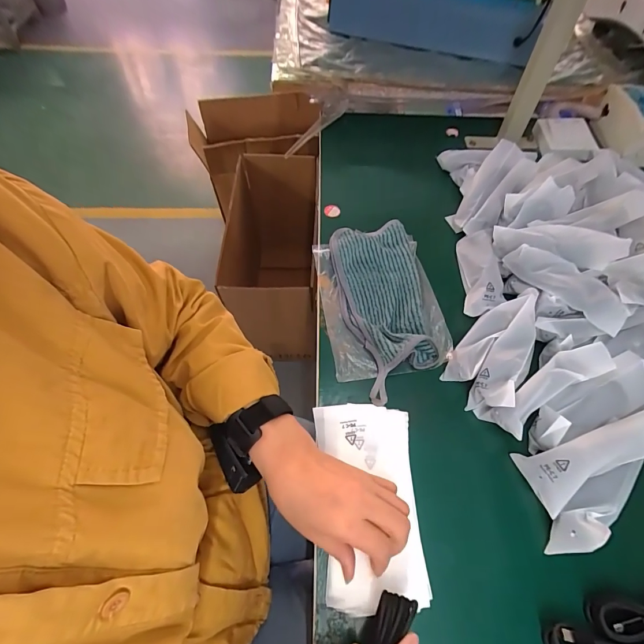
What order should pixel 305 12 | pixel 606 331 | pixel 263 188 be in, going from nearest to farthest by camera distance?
pixel 606 331
pixel 305 12
pixel 263 188

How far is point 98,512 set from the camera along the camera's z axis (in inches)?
6.94

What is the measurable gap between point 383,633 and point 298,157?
3.915 ft

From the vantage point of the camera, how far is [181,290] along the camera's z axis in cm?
34.4

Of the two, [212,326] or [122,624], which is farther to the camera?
[212,326]

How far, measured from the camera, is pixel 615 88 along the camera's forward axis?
592 mm

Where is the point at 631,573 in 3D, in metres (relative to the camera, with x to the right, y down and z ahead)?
(0.290, 0.237, 0.298)

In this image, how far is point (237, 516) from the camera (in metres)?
0.350

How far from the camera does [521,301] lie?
1.358ft

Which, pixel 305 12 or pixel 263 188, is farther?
pixel 263 188

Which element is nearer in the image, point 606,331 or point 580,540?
point 580,540

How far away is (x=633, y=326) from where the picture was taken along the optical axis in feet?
1.274

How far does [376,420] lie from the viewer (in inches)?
14.51

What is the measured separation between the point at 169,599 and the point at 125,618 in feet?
0.087

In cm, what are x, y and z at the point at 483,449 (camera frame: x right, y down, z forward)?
(18.2, 14.5, 37.8)

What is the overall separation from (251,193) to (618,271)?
118.3cm

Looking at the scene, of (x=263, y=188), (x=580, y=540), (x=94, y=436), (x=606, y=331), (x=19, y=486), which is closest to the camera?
(x=19, y=486)

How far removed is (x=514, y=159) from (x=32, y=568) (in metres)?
0.642

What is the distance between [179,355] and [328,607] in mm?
260

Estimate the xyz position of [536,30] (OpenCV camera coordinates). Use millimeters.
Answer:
(345, -462, 579)

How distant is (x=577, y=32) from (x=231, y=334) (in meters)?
0.874

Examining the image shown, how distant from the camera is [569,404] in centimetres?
35.6

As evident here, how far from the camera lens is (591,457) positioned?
314mm
